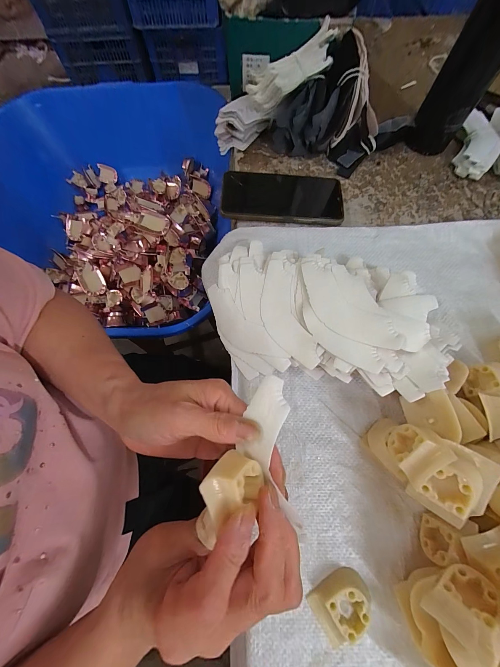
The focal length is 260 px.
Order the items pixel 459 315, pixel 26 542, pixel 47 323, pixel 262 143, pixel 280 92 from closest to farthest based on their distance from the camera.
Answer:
pixel 26 542 → pixel 47 323 → pixel 459 315 → pixel 280 92 → pixel 262 143

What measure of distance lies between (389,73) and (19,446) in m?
0.778

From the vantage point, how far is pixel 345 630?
0.197 m

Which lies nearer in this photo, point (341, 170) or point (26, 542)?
point (26, 542)

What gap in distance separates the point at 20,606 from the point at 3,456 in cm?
10.2

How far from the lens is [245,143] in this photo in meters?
0.407

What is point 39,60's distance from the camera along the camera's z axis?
158.1cm

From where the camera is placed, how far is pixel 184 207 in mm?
534

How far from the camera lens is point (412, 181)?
39.1 centimetres

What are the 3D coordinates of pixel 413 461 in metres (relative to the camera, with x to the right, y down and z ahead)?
(0.124, 0.097, 0.198)

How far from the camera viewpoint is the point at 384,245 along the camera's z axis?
1.115ft

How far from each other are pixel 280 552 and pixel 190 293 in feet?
1.326

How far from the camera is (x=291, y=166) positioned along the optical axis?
0.394 m

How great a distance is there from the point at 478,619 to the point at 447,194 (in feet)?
1.511

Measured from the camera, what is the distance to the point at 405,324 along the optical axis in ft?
0.756

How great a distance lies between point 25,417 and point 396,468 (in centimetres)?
30.0

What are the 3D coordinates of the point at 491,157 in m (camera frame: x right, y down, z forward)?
(0.345, -0.251, 0.373)

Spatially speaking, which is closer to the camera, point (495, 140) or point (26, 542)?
point (26, 542)

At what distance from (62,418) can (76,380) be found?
3.9cm

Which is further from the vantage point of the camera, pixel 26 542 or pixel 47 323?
pixel 47 323

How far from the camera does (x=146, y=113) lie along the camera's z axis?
0.702 m

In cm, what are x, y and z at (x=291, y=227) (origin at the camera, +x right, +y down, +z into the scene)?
(5.5, -14.0, 34.5)

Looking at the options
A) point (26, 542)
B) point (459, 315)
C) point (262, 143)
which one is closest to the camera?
point (26, 542)
